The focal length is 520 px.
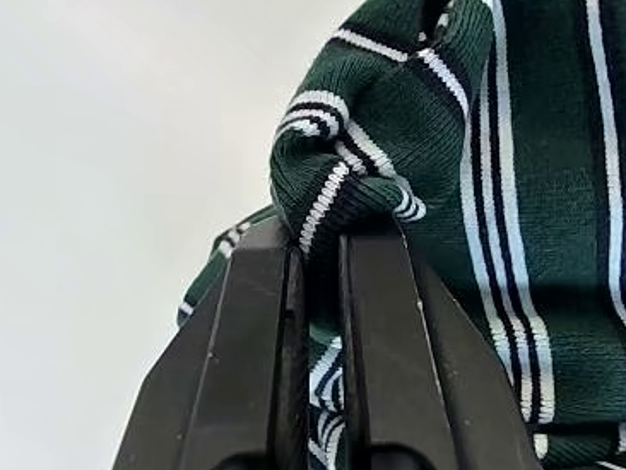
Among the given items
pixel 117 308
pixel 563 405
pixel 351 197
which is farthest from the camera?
pixel 117 308

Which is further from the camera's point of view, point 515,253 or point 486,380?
point 515,253

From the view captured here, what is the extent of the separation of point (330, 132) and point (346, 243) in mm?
19

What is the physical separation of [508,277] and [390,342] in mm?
51

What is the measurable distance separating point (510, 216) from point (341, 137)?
0.040 metres

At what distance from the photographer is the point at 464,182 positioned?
10.1cm

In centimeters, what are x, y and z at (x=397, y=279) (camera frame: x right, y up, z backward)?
(1.1, -0.6, -7.1)

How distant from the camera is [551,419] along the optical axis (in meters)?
0.107

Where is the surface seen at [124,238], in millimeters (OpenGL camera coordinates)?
(-62, -1, -167)

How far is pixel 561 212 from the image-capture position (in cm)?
10.0

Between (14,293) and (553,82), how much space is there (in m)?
0.156

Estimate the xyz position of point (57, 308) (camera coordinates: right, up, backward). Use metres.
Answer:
(-0.078, -0.022, -0.156)

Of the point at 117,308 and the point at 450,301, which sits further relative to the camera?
the point at 117,308

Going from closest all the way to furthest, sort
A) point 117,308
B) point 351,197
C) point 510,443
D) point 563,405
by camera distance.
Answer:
point 510,443 < point 351,197 < point 563,405 < point 117,308

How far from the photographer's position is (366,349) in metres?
0.064

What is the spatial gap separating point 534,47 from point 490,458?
0.076 meters

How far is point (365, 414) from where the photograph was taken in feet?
0.192

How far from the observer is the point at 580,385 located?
10.6 cm

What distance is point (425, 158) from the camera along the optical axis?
8.6 centimetres

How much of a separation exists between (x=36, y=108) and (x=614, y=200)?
0.188 meters

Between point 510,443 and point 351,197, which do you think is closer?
point 510,443

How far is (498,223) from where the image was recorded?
10.3 cm

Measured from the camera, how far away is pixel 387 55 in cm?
8.9
